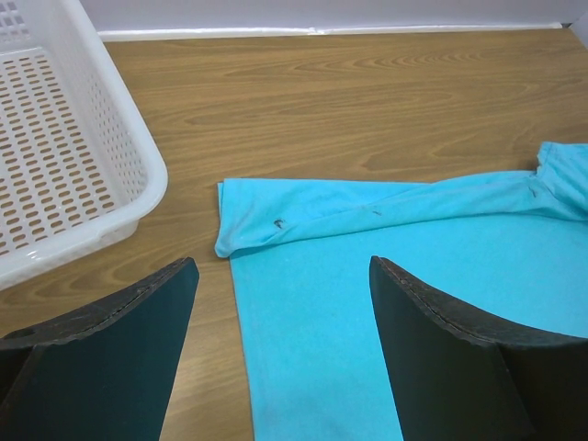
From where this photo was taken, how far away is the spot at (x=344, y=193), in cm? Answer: 41.2
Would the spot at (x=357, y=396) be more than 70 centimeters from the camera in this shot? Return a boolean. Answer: false
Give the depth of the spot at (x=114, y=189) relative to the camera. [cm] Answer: 36.2
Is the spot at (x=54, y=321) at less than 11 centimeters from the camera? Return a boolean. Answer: true
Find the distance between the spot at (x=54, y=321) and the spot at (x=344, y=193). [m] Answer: 0.352
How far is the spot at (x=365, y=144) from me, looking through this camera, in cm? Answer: 46.0
